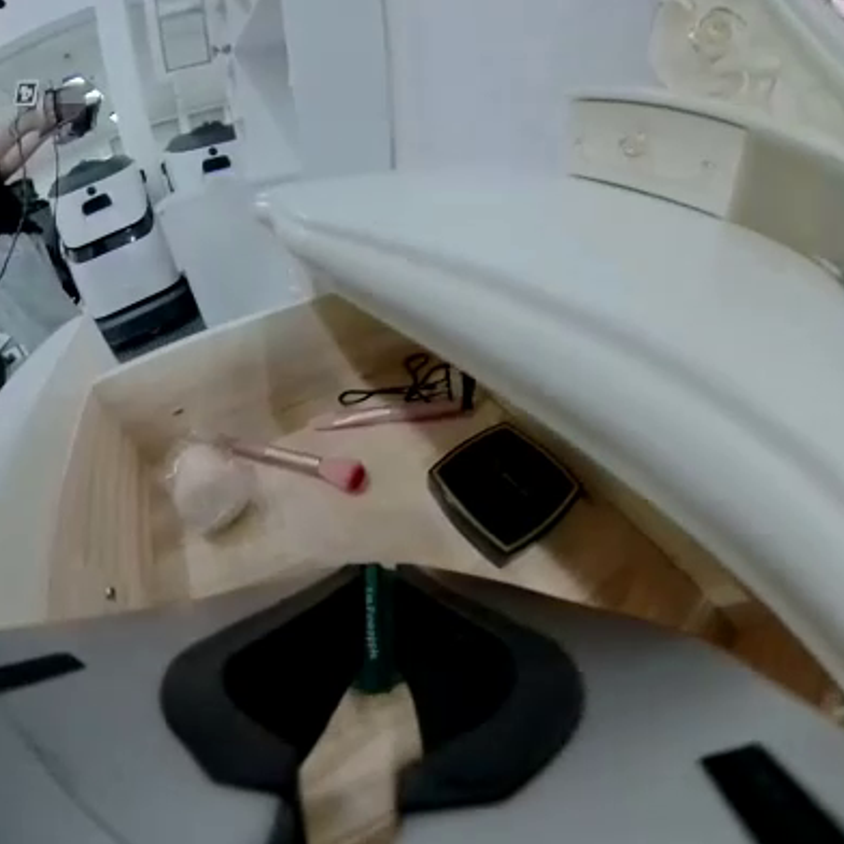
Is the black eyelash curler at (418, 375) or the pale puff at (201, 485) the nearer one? The pale puff
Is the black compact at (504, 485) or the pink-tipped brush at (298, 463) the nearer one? The black compact
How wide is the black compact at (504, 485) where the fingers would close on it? 6.5 centimetres
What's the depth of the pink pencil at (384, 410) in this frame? 22.0 centimetres
